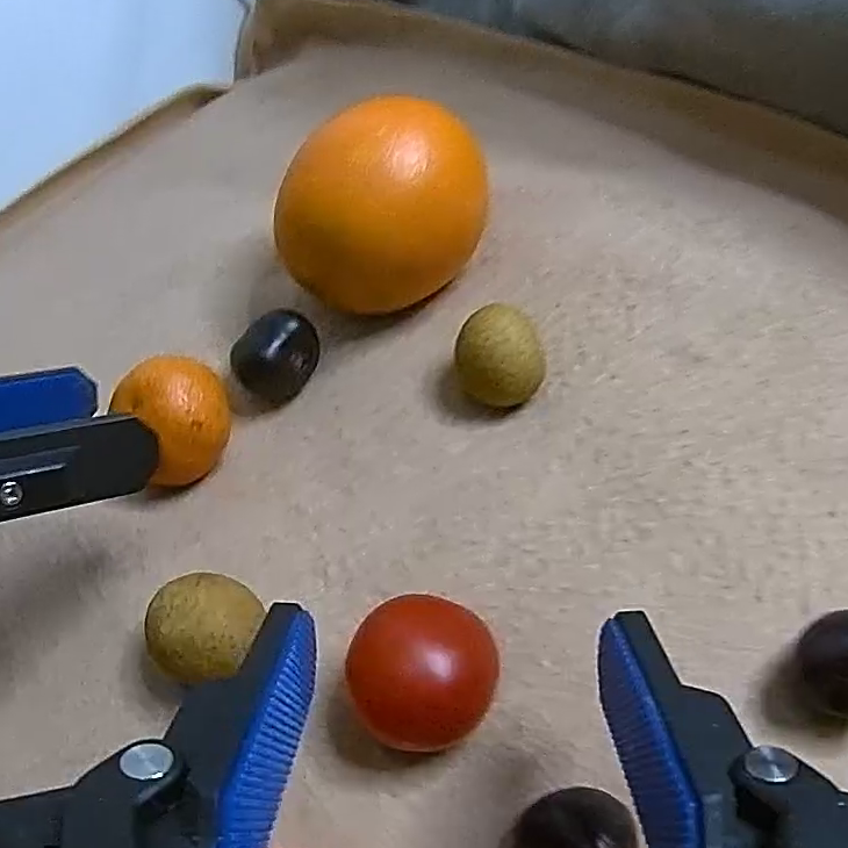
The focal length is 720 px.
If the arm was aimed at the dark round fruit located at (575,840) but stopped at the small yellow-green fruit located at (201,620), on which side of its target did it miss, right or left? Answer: left
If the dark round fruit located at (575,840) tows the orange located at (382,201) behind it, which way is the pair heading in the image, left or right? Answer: right
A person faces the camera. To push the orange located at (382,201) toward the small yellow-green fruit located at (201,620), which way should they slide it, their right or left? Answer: right
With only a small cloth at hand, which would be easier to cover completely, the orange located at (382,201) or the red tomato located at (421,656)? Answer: the red tomato
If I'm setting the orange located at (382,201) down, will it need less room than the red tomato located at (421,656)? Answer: no
